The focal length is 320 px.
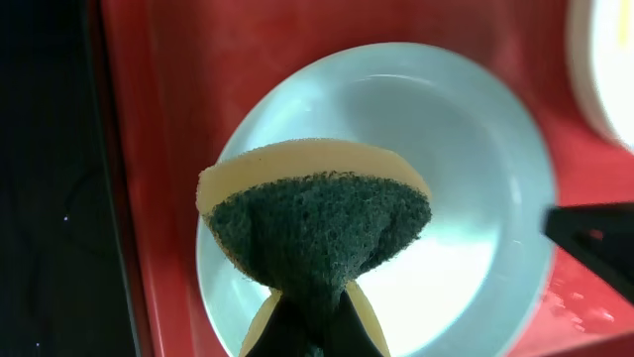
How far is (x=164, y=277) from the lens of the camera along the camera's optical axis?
0.496 ft

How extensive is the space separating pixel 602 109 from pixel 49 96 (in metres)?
0.28

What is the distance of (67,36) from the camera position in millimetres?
132

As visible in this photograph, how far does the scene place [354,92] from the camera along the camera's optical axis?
0.16 m

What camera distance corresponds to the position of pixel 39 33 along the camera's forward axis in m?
0.13

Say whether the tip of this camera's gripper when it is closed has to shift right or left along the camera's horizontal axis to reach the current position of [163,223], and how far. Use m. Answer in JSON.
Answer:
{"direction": "left", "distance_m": 0.071}

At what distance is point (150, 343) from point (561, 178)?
252 millimetres

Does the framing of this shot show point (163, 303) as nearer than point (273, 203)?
No

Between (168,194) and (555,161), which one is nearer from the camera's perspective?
(168,194)

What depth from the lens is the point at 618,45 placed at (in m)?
0.18

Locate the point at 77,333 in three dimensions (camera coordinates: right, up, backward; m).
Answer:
(-0.110, -0.070, -0.145)

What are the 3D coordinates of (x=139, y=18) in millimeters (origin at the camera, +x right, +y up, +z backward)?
(-78, 70, -138)

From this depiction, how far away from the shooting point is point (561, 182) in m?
0.20

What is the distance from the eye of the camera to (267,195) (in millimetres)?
69

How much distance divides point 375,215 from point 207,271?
10.8 cm

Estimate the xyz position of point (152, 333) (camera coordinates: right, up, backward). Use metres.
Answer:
(-0.079, -0.074, -0.152)

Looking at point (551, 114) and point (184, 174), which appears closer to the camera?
point (184, 174)

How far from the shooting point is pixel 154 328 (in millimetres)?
152

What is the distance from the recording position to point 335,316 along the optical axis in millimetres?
69

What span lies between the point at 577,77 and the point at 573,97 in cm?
1.9

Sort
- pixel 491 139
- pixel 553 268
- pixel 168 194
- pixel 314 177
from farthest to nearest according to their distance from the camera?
1. pixel 553 268
2. pixel 491 139
3. pixel 168 194
4. pixel 314 177

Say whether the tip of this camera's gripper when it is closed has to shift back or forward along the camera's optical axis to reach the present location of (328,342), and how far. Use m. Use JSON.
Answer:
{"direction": "back", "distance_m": 0.034}

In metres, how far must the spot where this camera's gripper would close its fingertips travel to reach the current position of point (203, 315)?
0.09

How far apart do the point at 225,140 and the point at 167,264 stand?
64mm

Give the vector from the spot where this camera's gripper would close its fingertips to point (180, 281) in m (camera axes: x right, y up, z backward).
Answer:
(-0.065, -0.015, -0.058)

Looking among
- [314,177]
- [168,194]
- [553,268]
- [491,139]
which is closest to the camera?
[314,177]

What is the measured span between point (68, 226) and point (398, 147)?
0.16 meters
